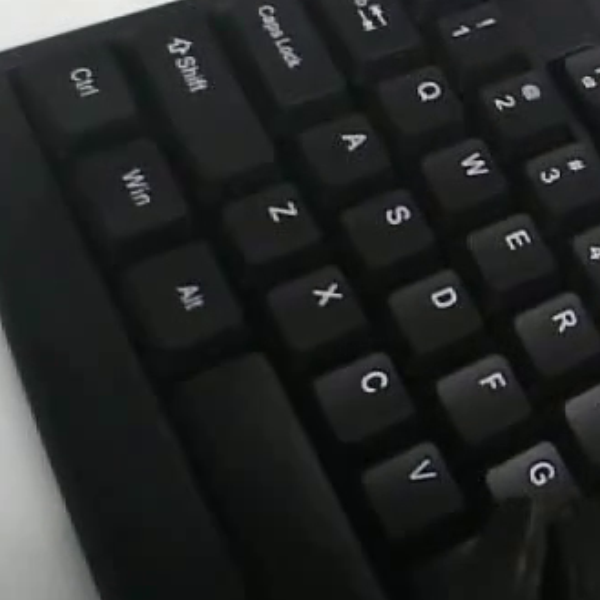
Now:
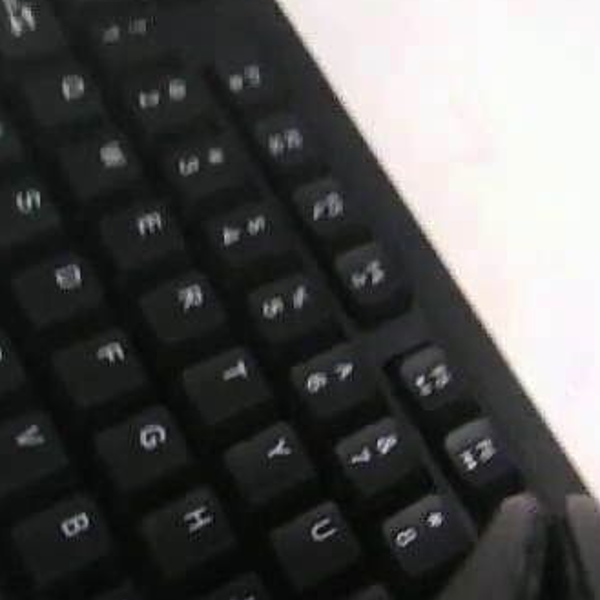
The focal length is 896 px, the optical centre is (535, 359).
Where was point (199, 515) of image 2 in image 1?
hidden
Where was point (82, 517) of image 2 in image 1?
hidden
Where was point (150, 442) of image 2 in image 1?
[539, 478]
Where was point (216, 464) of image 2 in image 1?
out of view
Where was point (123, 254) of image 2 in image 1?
[497, 277]
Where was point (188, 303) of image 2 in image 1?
[565, 330]
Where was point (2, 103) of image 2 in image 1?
[362, 111]
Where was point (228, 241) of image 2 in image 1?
[598, 261]
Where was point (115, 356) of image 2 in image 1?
[501, 389]
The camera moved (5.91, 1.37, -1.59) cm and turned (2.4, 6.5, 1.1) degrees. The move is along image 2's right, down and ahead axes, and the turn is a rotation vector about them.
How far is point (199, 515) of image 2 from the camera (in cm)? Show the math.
Same point in image 1: hidden, so can't triangulate
Depth ≈ 17.4 cm
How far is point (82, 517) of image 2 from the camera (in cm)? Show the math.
Same point in image 1: hidden, so can't triangulate
Depth ≈ 16.9 cm
